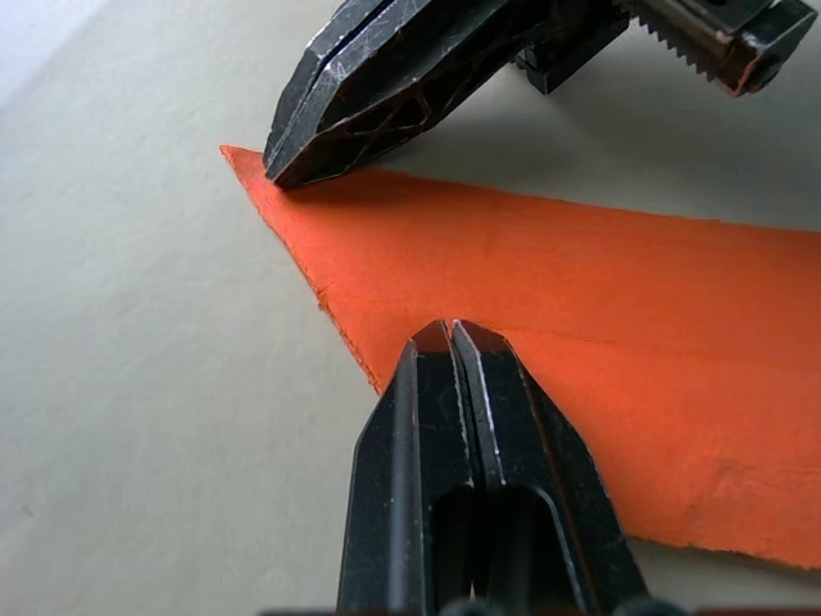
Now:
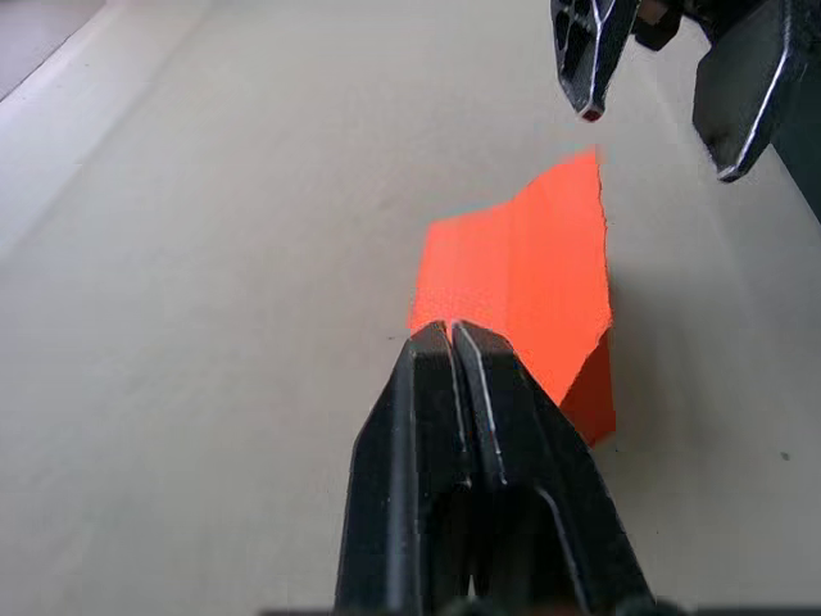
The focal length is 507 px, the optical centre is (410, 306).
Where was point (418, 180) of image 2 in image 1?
hidden
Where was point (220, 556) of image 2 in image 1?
[209, 578]
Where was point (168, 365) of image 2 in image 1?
[175, 264]
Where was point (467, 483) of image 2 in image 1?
on the gripper
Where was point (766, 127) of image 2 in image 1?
moved
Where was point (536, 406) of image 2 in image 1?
on the gripper
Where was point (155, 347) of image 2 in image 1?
[161, 236]
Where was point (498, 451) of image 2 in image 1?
on the gripper
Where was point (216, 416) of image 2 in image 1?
[231, 349]
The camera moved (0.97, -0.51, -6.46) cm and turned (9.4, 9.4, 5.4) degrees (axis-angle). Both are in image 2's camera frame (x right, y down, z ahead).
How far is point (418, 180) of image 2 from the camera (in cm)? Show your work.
In image 1: hidden, so can't triangulate
Estimated depth: about 23.4 cm
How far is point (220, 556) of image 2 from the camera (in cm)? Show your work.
In image 1: (209, 578)
Lens distortion: small
Corrected for the turn = (209, 578) rotated by (-9.4, -9.4, -5.4) degrees = (110, 755)
Disparity in y = 755 - 556 = 199 px
Pixels from centre = 755 - 306 = 449 px
Depth = (focal length * move down - pixels from centre * move ahead) / disparity = (507 * (-0.51) - 449 * (-6.46)) / 199 = (-258.57 - (-2900.54)) / 199 = 2641.97 / 199 = 13.3 cm
